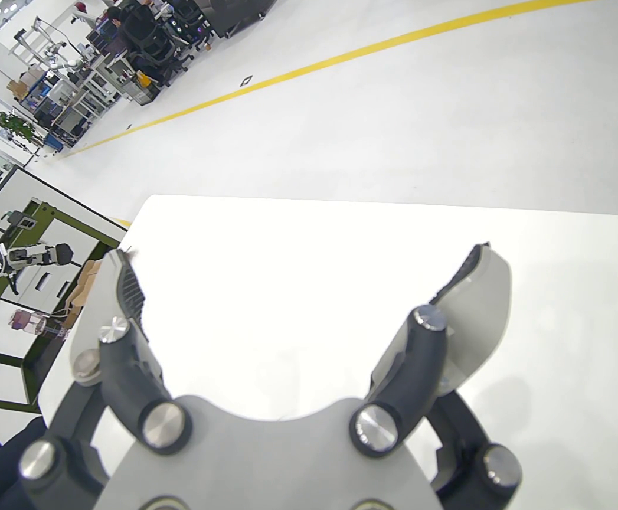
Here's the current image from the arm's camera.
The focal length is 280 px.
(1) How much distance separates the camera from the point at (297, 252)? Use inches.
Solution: 16.4 in.
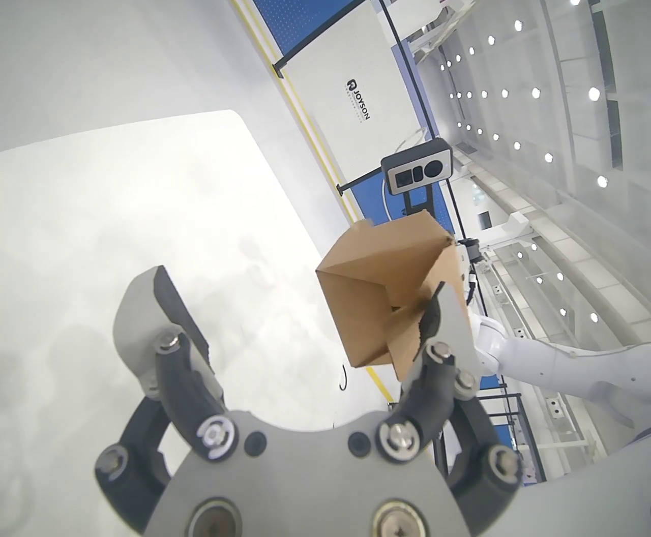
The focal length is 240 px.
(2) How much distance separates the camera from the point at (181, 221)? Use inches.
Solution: 12.3 in.
